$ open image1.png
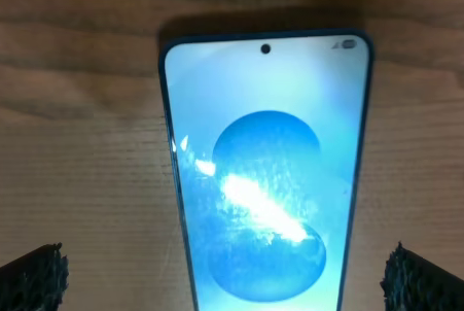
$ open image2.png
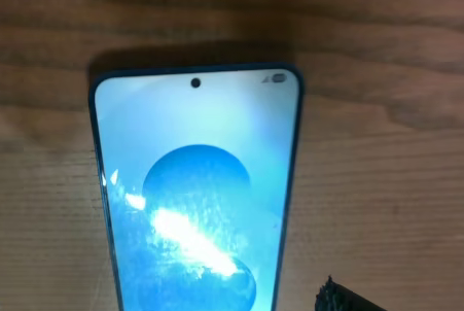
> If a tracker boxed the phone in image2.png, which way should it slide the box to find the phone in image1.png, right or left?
right
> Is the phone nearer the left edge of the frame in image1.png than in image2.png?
no
